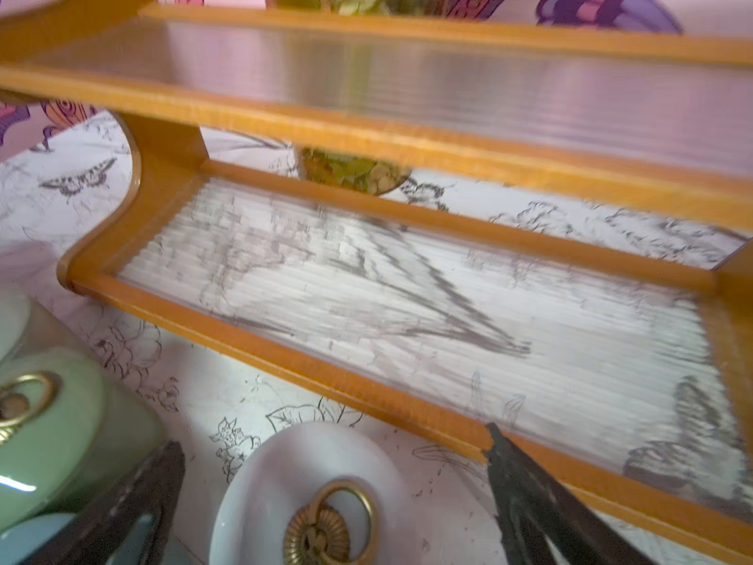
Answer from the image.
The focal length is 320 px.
**Question:** How far ahead, along the approach direction, is the white canister at pixel column 260, row 489 from the gripper fingers?
**Answer:** approx. 9 mm

**Question:** With respect to the gripper, is the white canister at pixel column 260, row 489 located on the left or on the right?
**Answer:** left

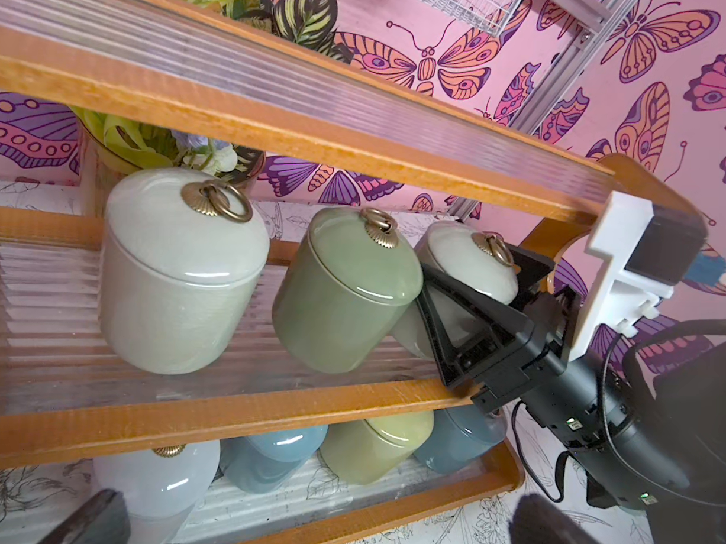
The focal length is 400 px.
**Question:** How far ahead, along the approach direction, is the tea canisters at pixel column 183, row 285 from the gripper fingers?
**Answer:** approx. 84 mm

**Question:** With respect to the gripper, is the tea canisters at pixel column 183, row 285 located on the left or on the right?
**Answer:** left

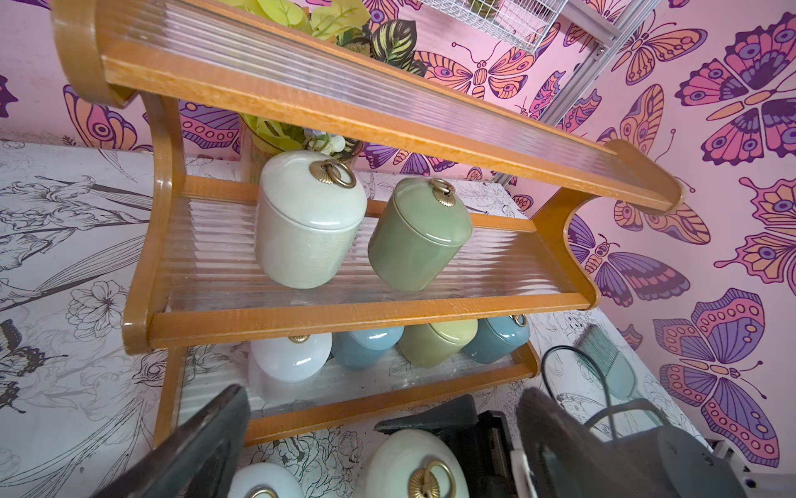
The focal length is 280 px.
**Question:** How far ahead, along the approach direction, is the white canister at pixel column 291, row 360 from the gripper fingers?
**Answer:** approx. 114 mm

**Question:** With respect to the gripper, is the white canister at pixel column 291, row 360 located on the left or on the right?
**Answer:** left

